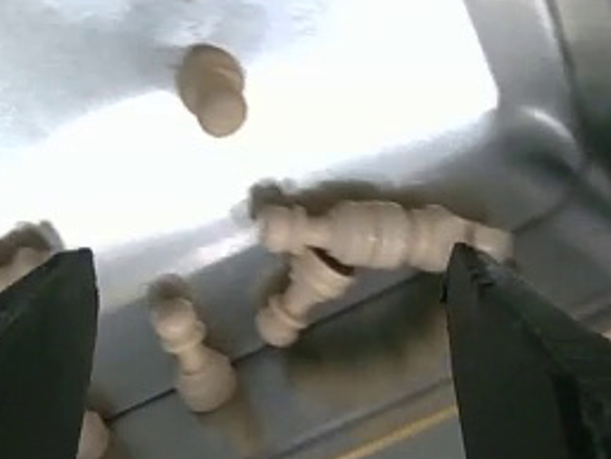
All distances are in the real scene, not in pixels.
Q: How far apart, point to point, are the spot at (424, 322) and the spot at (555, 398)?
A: Approx. 14.4 centimetres.
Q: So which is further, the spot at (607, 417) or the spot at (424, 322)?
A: The spot at (424, 322).
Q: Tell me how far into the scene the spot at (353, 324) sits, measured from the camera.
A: Approx. 24.3 centimetres.
